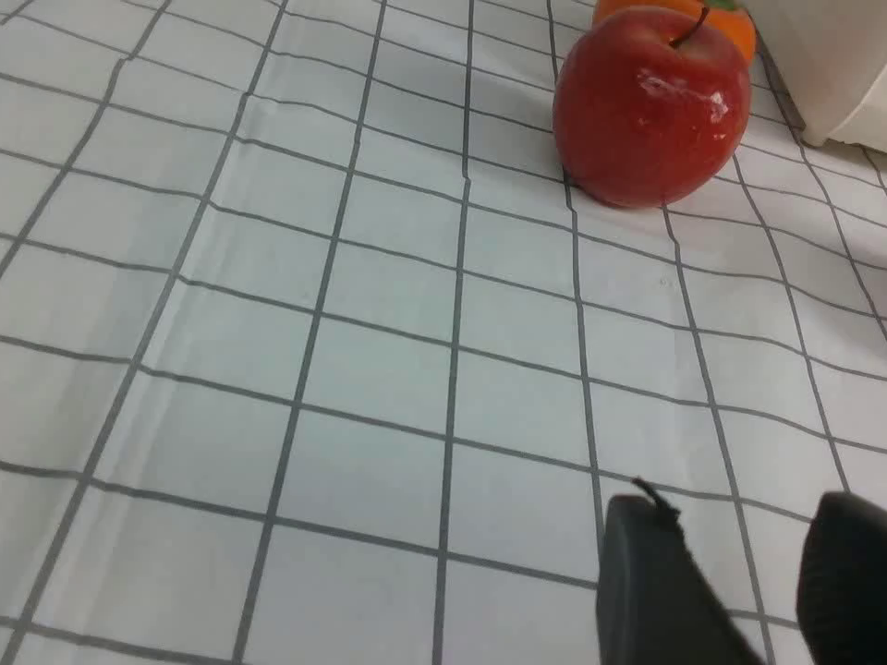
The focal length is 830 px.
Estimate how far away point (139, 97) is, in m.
0.309
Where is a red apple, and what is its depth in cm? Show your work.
Position in the image: (649, 102)
Edges: (552, 108), (749, 108)
Span in the image = 749 − 552 = 197 px
Physical span ≈ 7.4 cm
Distance from the camera = focal length × physical span ÷ span in the image = 830 × 7.4 ÷ 197 = 31.2 cm
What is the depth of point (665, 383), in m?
0.292
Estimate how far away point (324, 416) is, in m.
0.234
